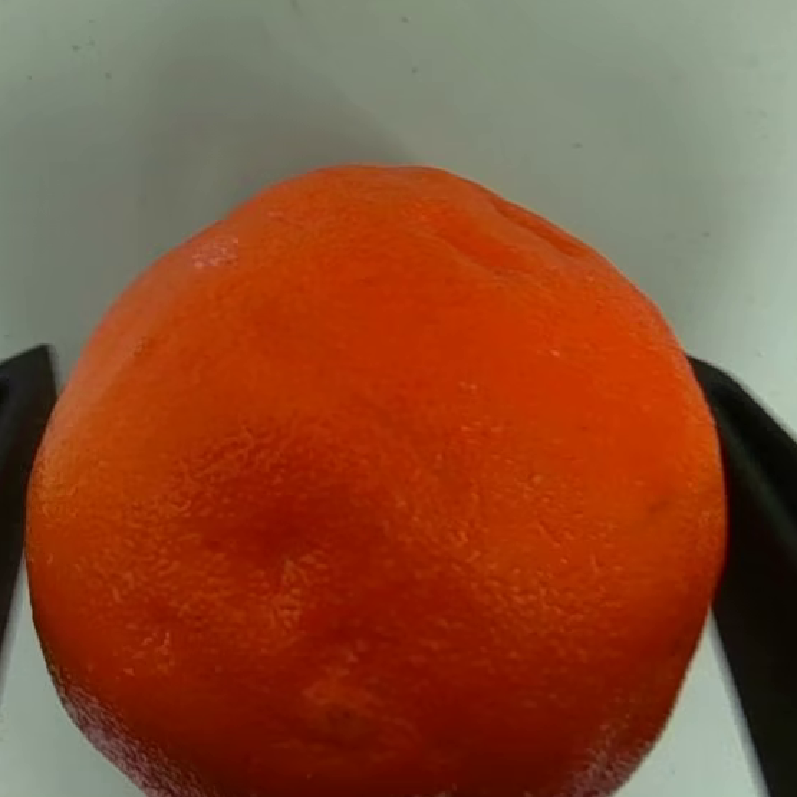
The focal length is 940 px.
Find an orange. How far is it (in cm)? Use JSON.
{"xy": [375, 514], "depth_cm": 6.7}
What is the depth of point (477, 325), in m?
0.07
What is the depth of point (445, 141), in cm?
13.2
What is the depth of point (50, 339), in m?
0.14
